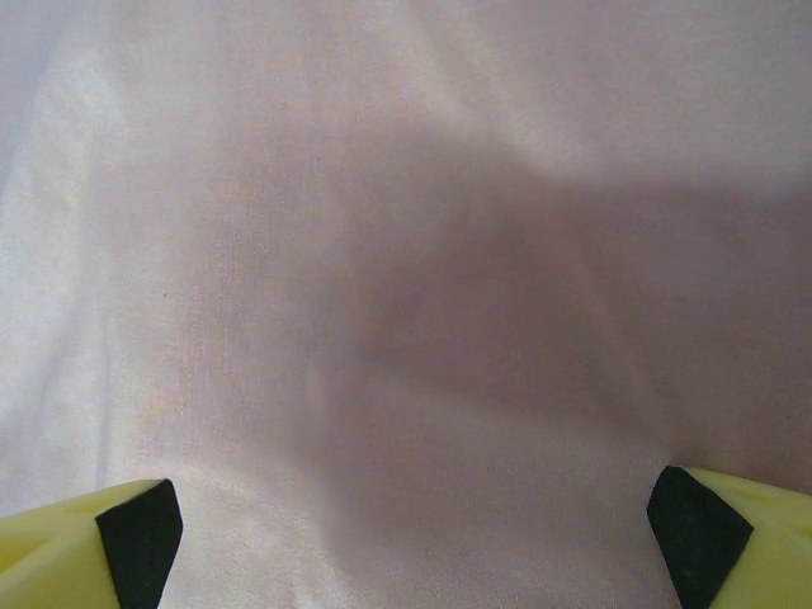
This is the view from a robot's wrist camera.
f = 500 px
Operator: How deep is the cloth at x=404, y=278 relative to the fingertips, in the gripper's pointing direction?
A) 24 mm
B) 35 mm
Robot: B
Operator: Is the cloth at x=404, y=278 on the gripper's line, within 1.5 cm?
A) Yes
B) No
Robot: B
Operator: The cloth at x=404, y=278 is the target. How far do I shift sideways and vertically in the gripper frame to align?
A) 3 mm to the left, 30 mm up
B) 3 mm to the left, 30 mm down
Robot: A
